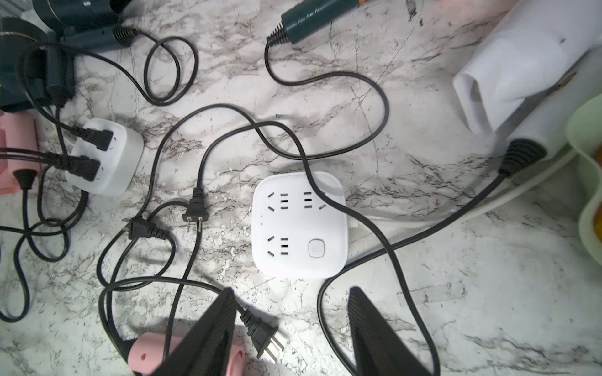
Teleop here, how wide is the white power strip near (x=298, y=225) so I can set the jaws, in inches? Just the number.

4.0

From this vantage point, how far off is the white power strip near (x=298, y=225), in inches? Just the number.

8.4

